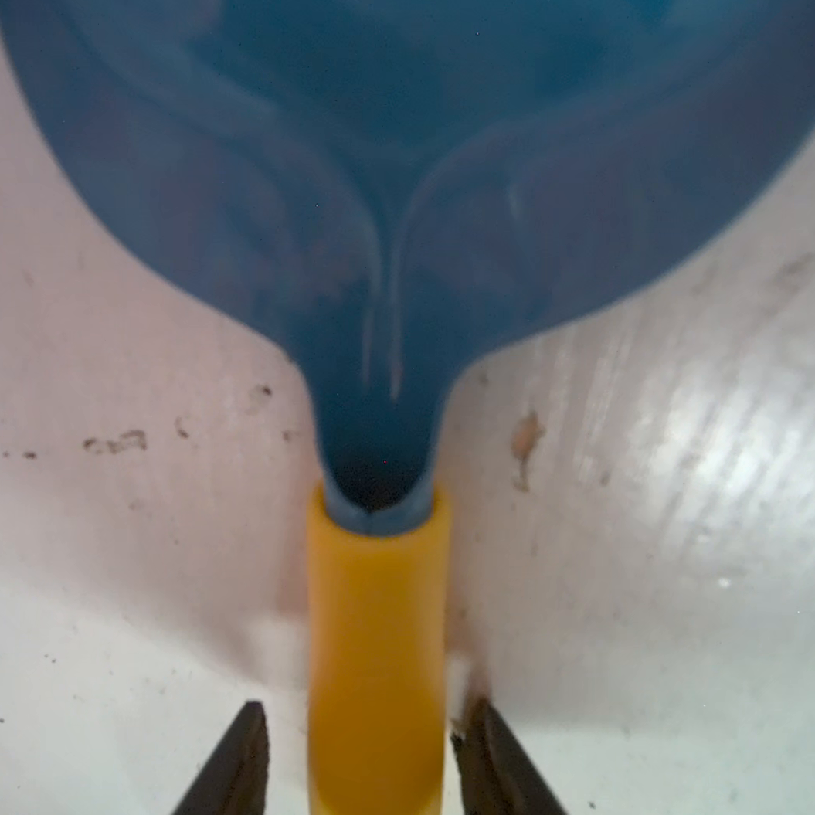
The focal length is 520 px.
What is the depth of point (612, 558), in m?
0.07
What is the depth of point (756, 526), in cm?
6.4
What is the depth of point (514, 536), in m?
0.07
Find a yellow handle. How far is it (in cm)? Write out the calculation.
Pixel: (395, 785)
Edges: (310, 700), (443, 700)
Size in the image = 443 − 310 = 133 px
Real size ≈ 1.9 cm
Depth = focal length × real size ÷ size in the image = 520 × 1.9 ÷ 133 = 7.4 cm
